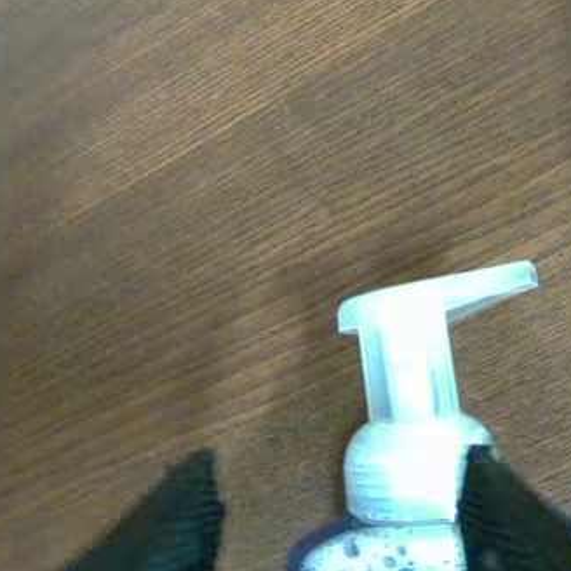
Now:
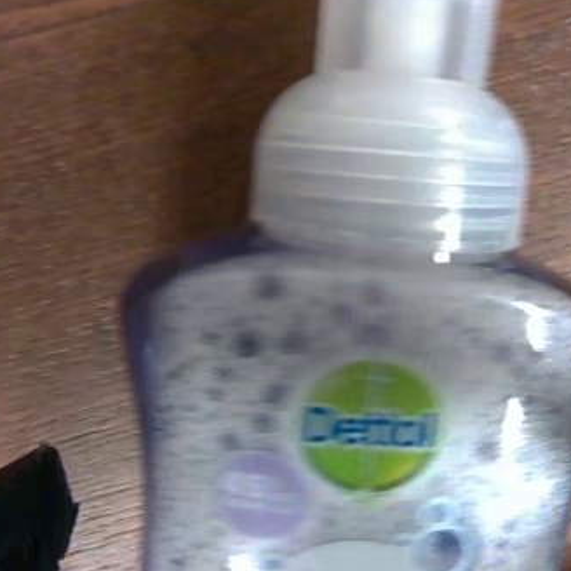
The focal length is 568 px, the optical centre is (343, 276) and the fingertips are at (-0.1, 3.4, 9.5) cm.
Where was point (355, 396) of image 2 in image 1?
out of view
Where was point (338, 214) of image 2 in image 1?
[382, 505]
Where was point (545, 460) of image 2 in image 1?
out of view
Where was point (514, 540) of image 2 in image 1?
out of view
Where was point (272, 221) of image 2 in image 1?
[354, 511]
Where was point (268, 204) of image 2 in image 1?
[351, 502]
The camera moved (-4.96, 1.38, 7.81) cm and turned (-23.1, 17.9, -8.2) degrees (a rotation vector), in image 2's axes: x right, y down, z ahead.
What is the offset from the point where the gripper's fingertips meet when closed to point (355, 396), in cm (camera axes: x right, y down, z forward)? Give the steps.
Same point in image 1: out of view, so can't triangulate
Depth ≈ 8.7 cm
Right of the camera = (x - centre x) · depth / focal length = (355 - 343) · 8.7 / 568 = 0.2 cm
Down from the camera = (y - centre y) · depth / focal length = (396 - 276) · 8.7 / 568 = 1.8 cm
Offset = (right, down, depth) - fingertips = (0.2, 1.8, 8.7) - (-0.1, 3.4, 9.5) = (0.3, -1.6, -0.8) cm
Between the fingers? maybe
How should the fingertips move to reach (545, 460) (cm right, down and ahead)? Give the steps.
Same point in image 1: out of view, so can't triangulate
Depth ≈ 9.2 cm
Right of the camera = (x - centre x) · depth / focal length = (545 - 343) · 9.2 / 568 = 3.3 cm
Down from the camera = (y - centre y) · depth / focal length = (460 - 276) · 9.2 / 568 = 3.0 cm
Offset = (right, down, depth) - fingertips = (3.3, 3.0, 9.2) - (-0.1, 3.4, 9.5) = (3.4, -0.4, -0.3) cm
Between the fingers? maybe
